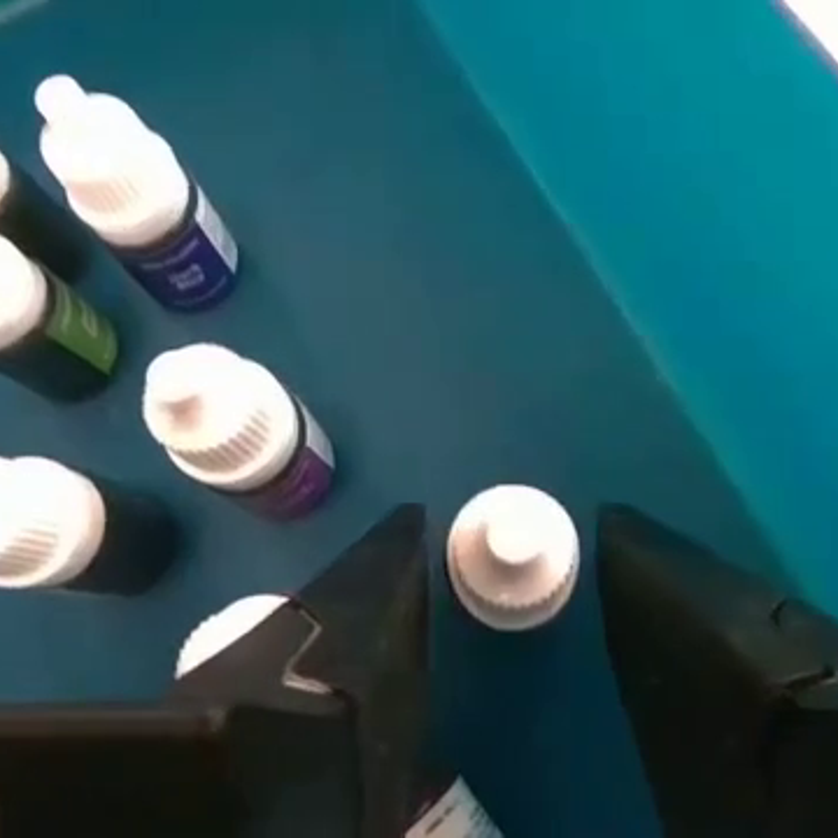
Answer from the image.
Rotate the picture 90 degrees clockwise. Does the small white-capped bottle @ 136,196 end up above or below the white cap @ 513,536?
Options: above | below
above
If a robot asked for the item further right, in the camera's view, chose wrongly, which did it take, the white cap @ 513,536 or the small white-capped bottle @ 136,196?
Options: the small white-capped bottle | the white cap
the small white-capped bottle
